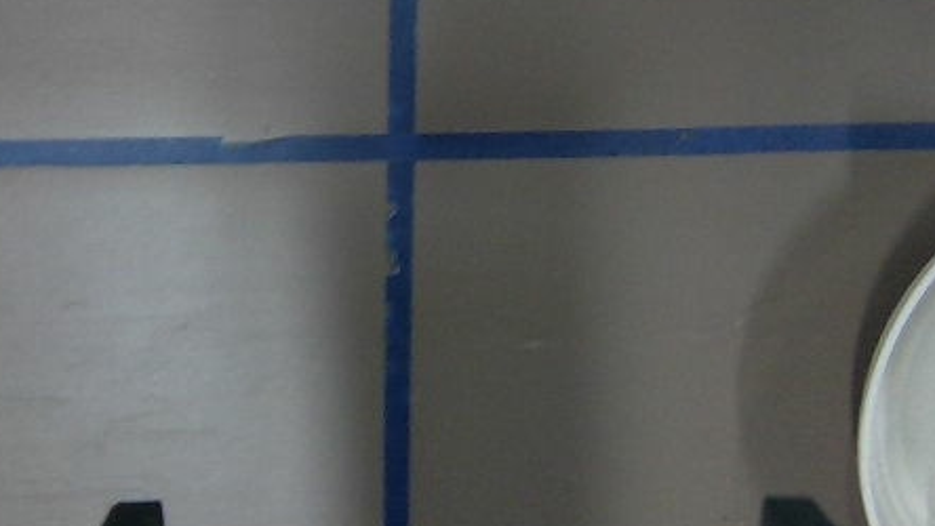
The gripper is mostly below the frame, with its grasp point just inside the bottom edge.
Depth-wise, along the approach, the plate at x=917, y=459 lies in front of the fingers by 7 in.
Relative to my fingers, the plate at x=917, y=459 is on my right.
